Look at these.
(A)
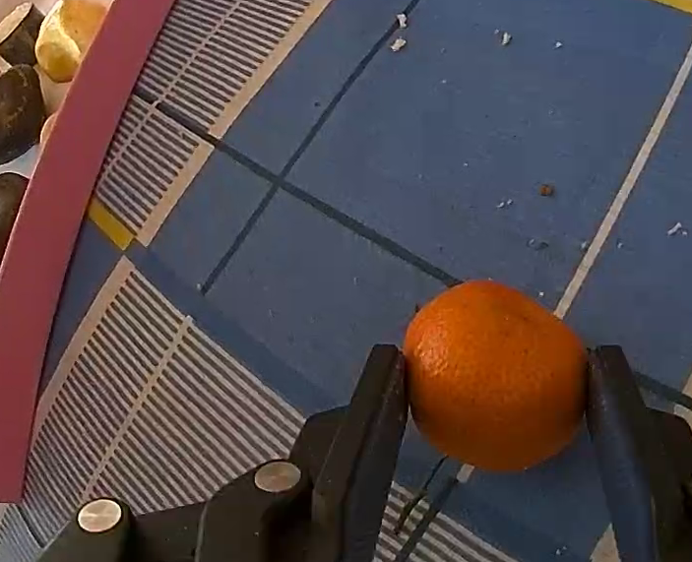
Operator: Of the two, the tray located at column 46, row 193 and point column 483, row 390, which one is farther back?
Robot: tray located at column 46, row 193
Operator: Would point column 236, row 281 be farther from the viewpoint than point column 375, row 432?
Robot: yes
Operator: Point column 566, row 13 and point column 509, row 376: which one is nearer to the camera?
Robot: point column 509, row 376
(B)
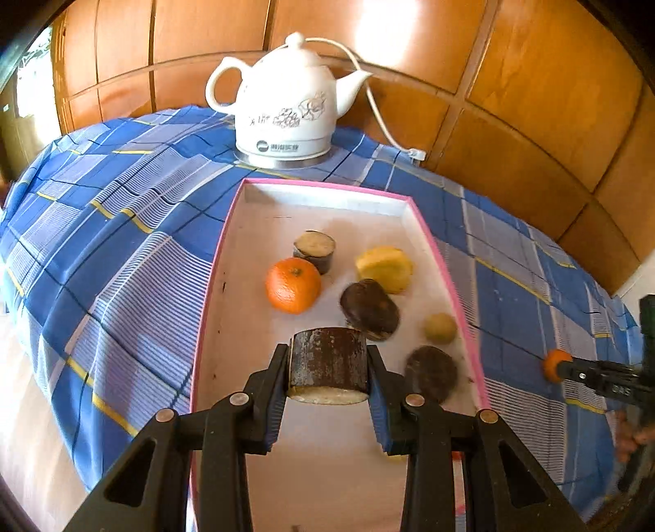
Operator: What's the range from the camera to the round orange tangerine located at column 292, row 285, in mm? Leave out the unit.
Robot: 164
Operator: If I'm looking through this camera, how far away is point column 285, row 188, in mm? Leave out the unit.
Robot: 251
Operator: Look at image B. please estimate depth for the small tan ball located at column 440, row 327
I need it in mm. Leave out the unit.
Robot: 183
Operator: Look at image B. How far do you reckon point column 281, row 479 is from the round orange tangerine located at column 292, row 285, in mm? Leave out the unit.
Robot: 127
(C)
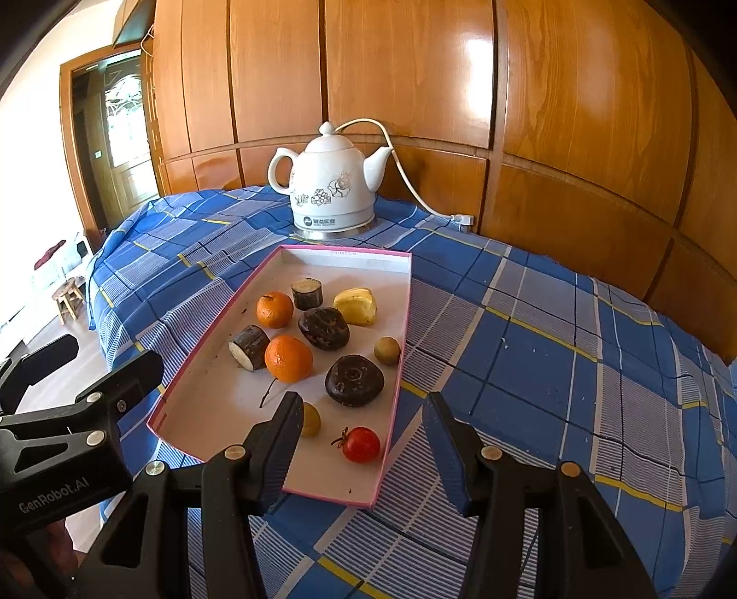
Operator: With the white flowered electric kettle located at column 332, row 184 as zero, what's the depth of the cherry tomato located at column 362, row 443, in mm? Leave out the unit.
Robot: -229
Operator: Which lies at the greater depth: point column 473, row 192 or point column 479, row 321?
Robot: point column 473, row 192
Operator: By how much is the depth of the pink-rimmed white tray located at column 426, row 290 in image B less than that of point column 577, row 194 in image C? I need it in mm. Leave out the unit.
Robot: 127
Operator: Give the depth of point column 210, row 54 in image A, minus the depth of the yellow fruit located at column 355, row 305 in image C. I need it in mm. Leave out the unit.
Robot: -65
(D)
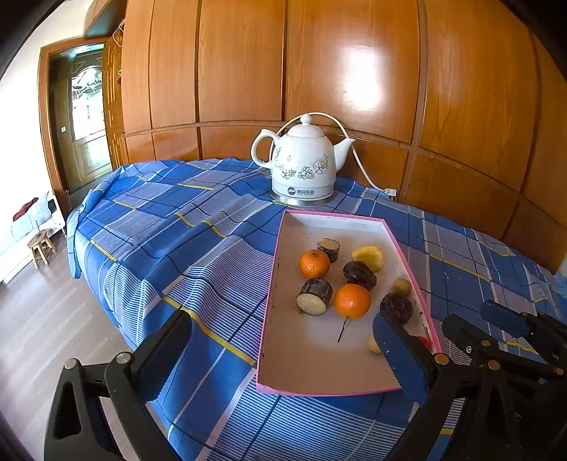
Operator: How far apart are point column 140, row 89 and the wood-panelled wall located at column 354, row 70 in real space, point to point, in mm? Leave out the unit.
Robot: 1066
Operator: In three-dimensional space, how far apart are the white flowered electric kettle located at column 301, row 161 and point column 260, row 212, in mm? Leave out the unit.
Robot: 135
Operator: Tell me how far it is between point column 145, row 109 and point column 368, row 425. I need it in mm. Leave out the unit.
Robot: 1376
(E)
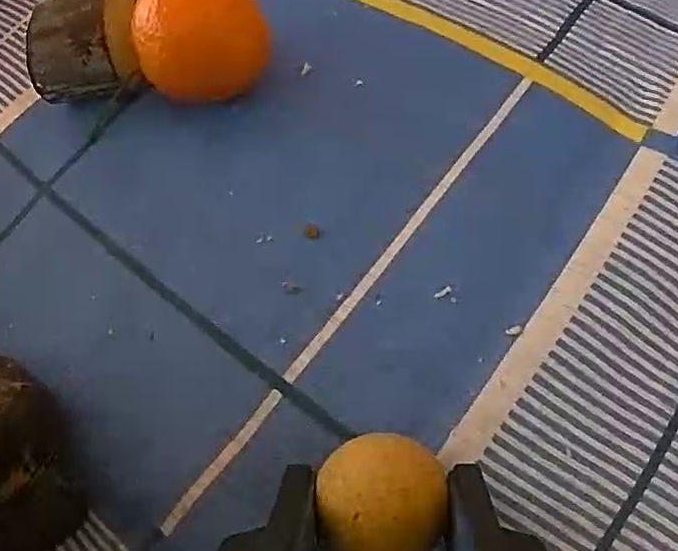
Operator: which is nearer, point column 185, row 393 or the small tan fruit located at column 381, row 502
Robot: small tan fruit located at column 381, row 502
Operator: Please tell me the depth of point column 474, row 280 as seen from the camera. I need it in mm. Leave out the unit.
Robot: 140
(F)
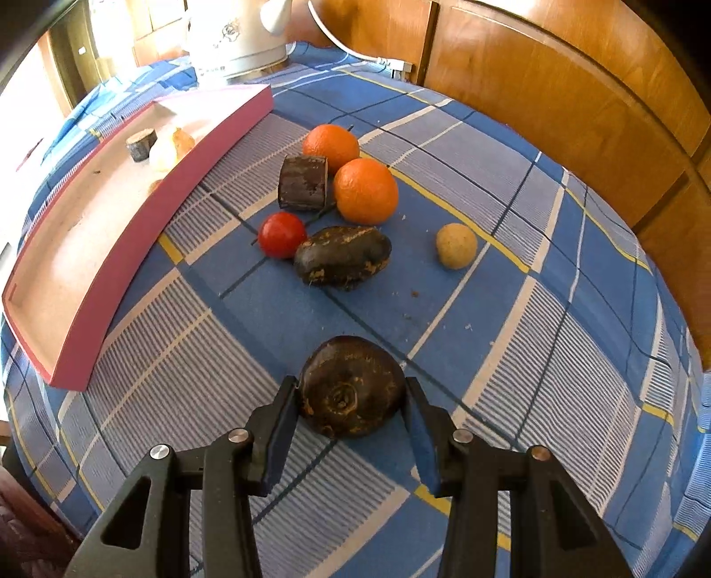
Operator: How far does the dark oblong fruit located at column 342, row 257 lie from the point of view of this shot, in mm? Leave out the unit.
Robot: 115
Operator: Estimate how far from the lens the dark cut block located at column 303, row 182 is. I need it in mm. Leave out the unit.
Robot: 142
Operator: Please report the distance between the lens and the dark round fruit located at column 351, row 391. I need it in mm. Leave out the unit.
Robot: 105
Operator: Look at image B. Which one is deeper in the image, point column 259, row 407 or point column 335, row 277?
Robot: point column 335, row 277
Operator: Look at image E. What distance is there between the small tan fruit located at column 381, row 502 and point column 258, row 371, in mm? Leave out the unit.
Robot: 46
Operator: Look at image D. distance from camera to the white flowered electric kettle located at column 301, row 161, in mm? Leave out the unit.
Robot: 423
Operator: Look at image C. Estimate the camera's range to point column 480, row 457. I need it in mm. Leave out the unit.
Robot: 73
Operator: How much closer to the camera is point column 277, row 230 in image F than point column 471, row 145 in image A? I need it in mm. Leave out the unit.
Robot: 31
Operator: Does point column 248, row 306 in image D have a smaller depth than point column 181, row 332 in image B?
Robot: no
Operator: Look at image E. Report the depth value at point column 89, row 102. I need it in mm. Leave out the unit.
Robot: 180
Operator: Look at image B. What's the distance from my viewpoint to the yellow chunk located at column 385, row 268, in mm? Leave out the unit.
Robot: 204
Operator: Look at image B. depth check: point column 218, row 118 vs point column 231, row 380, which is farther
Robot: point column 218, row 118
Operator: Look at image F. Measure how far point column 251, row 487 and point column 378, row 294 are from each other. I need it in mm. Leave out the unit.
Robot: 114
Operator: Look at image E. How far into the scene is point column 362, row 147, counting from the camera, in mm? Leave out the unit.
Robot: 159
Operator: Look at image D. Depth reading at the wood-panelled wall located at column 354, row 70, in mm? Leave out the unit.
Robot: 410
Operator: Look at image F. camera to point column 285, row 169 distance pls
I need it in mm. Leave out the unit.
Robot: 139
